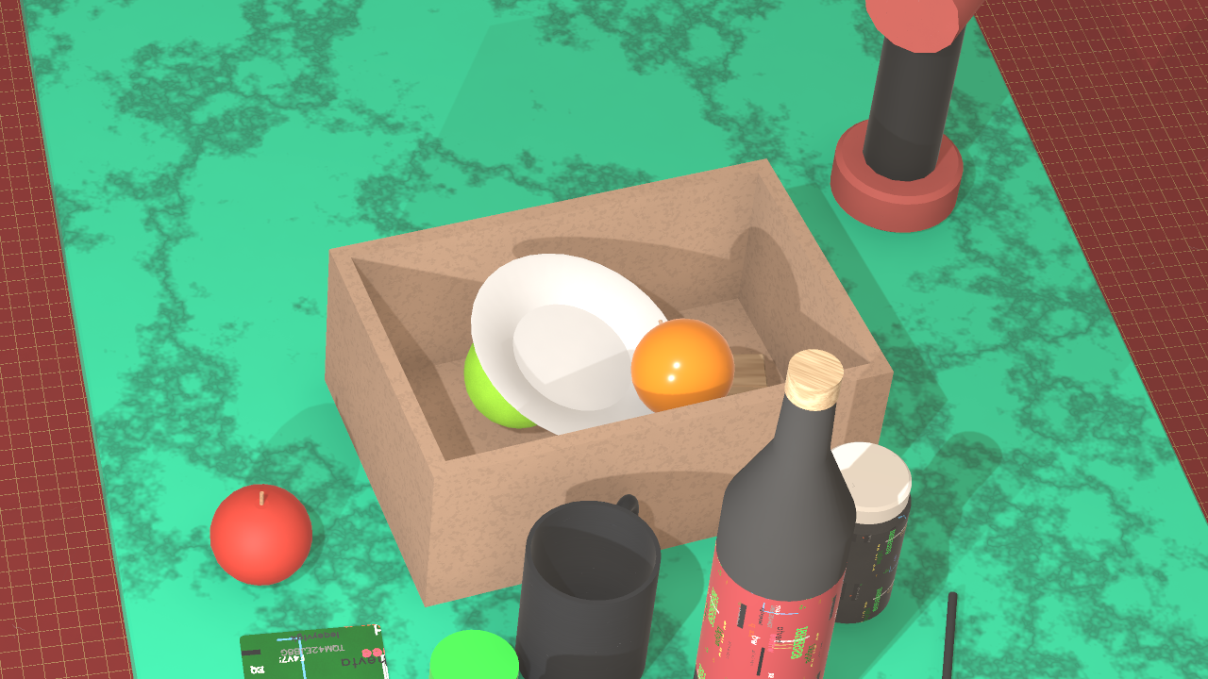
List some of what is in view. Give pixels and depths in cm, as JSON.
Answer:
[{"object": "mug", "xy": [593, 570], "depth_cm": 203.1}]

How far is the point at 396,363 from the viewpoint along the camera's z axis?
202.3 cm

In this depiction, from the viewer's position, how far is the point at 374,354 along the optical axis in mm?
2034

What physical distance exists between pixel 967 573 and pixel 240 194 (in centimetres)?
57.0

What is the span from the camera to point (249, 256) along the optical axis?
7.367ft

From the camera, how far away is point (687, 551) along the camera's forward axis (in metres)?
2.097

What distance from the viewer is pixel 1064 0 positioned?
11.732 ft

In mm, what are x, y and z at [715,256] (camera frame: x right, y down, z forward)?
(74, -55, 2213)

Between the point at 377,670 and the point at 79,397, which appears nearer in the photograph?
the point at 377,670

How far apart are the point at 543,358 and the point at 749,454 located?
143 millimetres

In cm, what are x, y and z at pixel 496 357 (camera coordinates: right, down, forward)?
(-6.6, 1.1, 205.7)

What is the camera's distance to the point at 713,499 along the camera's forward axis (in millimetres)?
2078

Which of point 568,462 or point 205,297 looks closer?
point 568,462

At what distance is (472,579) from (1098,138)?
5.064ft

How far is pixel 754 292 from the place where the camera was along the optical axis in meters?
2.220

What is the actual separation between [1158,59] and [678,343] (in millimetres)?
1607

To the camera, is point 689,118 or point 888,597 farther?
point 689,118

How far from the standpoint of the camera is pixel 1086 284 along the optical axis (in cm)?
229.5
